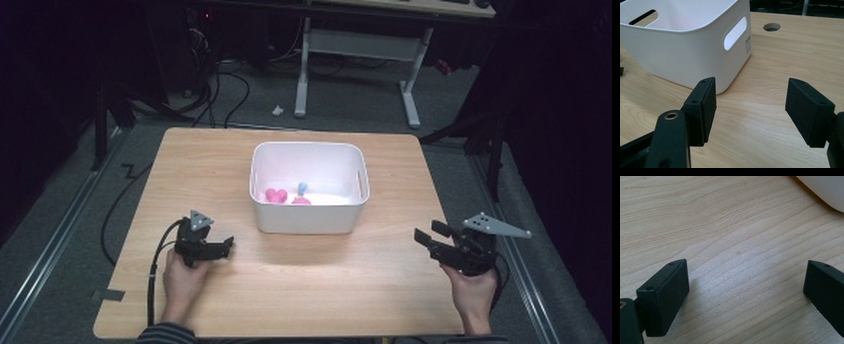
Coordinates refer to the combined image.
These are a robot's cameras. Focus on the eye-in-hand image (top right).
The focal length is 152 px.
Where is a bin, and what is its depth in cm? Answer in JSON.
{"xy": [685, 45], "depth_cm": 21.0}
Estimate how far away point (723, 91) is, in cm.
29.8
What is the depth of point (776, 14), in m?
0.496
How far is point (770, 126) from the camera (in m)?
0.250
